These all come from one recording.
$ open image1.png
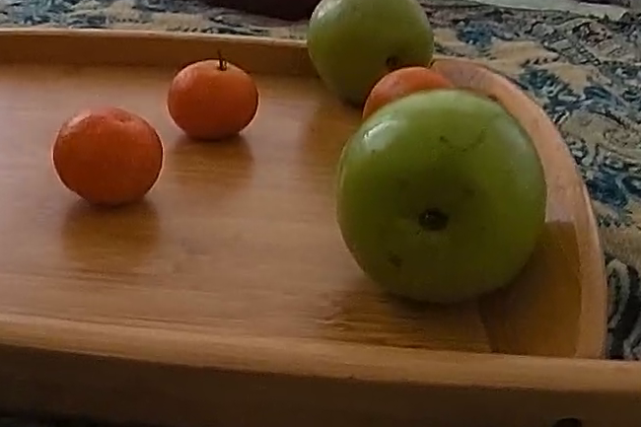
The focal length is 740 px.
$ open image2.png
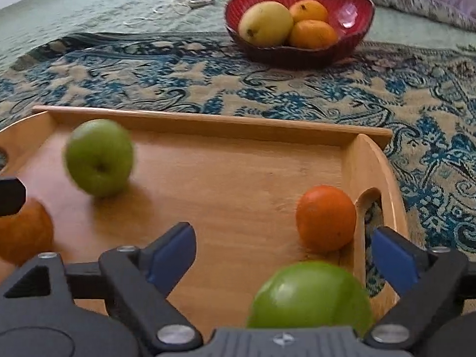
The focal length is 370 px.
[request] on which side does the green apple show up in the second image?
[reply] left
